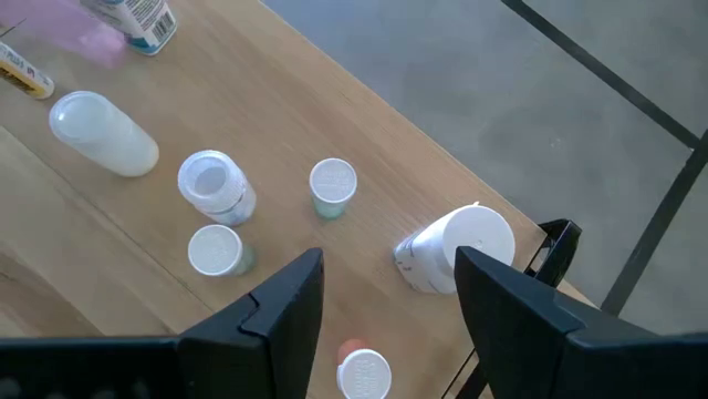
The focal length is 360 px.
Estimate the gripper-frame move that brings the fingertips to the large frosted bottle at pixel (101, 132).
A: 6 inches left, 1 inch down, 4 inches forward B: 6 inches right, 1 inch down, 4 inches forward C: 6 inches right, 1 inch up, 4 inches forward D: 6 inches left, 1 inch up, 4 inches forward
D
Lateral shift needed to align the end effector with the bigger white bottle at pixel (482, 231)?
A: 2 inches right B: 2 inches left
A
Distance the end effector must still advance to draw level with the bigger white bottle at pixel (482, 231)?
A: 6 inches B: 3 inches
B
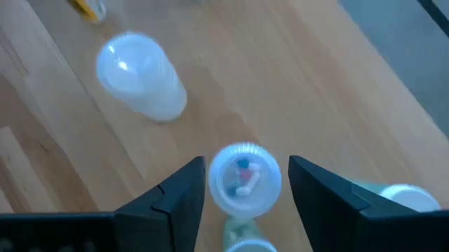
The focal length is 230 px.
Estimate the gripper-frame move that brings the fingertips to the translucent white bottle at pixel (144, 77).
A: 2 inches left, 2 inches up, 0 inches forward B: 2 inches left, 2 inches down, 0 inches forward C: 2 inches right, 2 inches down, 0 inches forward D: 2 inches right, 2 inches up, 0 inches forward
A
